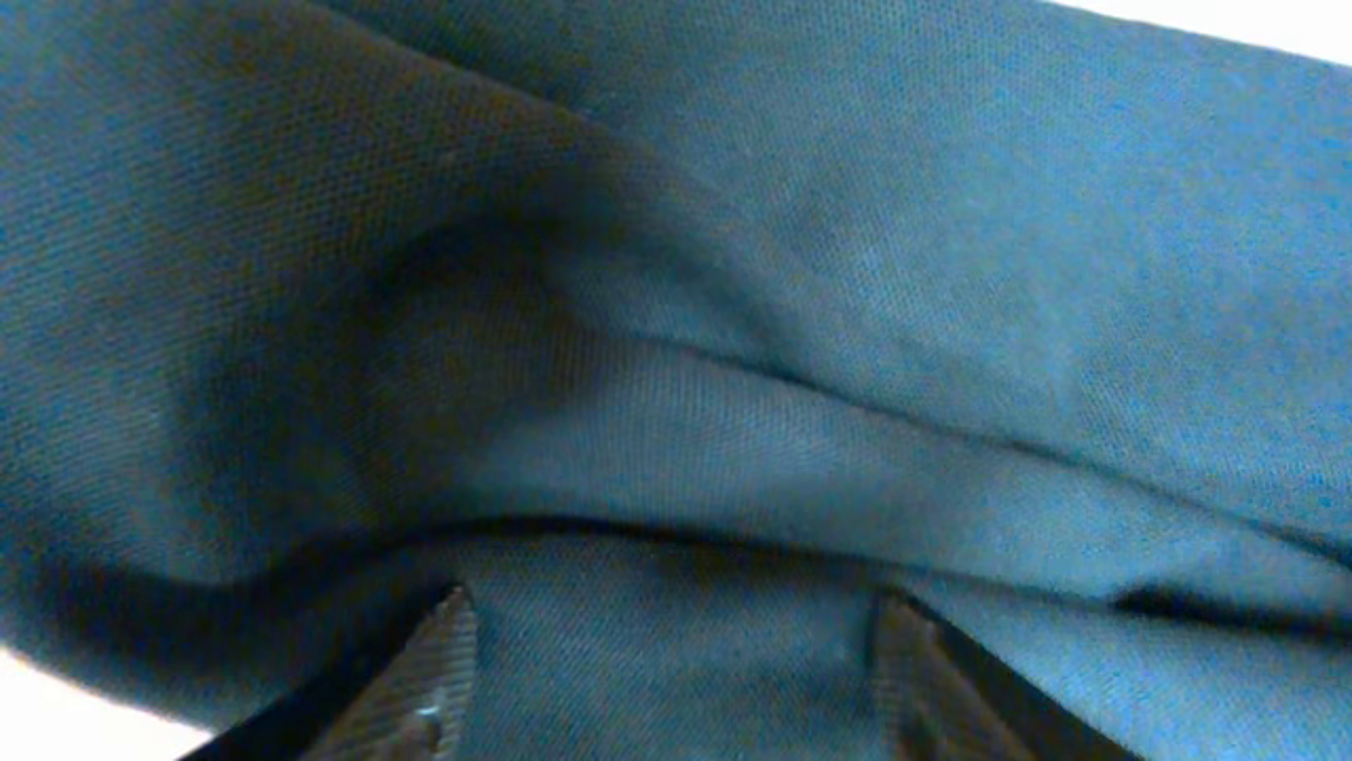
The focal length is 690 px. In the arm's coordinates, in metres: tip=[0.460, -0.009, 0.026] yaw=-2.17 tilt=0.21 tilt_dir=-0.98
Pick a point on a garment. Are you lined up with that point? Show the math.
Garment: at (533, 299)
Spot straight below the gripper: (668, 608)
Gap right in the picture: about -0.019 m
Gap up in the picture: about 0.042 m
Picture right, in the arm's axes = (cos(yaw), sin(yaw)) = (cos(-2.17), sin(-2.17)) = (-0.564, -0.826)
Picture up, in the arm's axes = (-sin(yaw), cos(yaw)) = (0.826, -0.564)
Move = gap right * picture right + gap up * picture up = -0.019 * (-0.564, -0.826) + 0.042 * (0.826, -0.564) = (0.045, -0.008) m
New position = tip + move = (0.460, -0.009) + (0.045, -0.008) = (0.505, -0.017) m
Length of the move = sqrt(0.045^2 + (-0.008)^2) = 0.046 m
Lined up (within 0.02 m)? 0.046 >= 0.02, so no
